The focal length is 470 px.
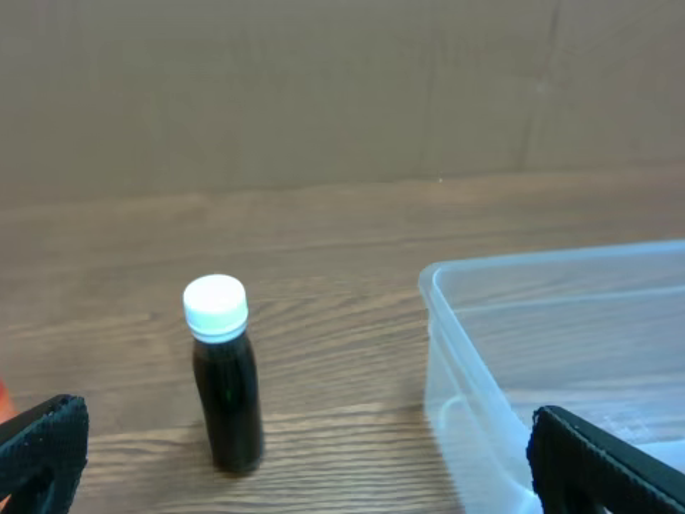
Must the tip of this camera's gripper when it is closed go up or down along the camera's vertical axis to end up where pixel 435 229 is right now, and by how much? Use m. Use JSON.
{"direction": "up", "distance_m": 0.064}

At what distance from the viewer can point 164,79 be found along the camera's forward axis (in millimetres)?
511

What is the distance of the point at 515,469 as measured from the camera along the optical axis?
180 millimetres

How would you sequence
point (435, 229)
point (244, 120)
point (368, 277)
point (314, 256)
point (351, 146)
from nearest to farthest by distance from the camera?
point (368, 277), point (314, 256), point (435, 229), point (244, 120), point (351, 146)

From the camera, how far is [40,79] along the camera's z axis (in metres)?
0.485

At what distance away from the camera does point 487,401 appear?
0.190 metres

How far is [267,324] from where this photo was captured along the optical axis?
37.1 centimetres

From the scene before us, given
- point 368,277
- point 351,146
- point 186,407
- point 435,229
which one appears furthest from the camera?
point 351,146

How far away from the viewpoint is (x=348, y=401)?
30.7 cm

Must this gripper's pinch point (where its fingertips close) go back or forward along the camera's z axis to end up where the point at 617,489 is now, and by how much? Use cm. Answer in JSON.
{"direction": "back", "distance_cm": 2.2}

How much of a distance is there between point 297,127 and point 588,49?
1.224 ft

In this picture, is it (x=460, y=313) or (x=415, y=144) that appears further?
(x=415, y=144)

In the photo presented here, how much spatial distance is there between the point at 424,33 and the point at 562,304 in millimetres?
381

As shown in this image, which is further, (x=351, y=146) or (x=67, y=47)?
(x=351, y=146)

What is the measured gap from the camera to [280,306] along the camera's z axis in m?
0.392

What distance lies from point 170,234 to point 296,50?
252mm

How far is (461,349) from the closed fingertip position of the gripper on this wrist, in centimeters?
13.0

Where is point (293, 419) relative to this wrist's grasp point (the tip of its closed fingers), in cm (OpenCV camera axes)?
(-2.3, 6.9, 19.9)

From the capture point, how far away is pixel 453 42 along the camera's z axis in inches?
21.86

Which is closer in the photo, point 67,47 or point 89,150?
point 67,47

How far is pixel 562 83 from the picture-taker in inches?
24.03

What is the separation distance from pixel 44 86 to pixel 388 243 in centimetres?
41.8

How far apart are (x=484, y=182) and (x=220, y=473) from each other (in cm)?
50.4

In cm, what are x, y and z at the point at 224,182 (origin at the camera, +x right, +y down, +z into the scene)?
(-15.3, -9.7, 59.0)

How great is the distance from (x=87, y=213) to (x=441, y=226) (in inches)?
16.45

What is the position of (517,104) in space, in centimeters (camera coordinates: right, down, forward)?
(22.4, -19.6, 61.5)

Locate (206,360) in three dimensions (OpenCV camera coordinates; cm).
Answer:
(-6.6, 5.0, 21.9)
